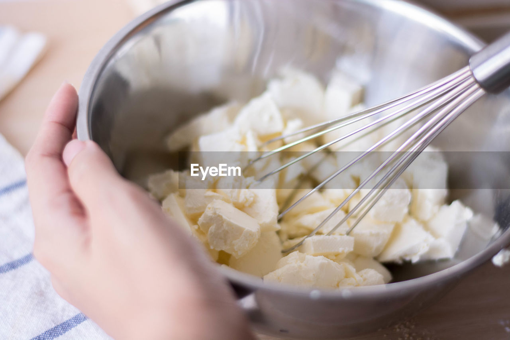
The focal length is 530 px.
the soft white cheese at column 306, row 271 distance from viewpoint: 25.2 cm
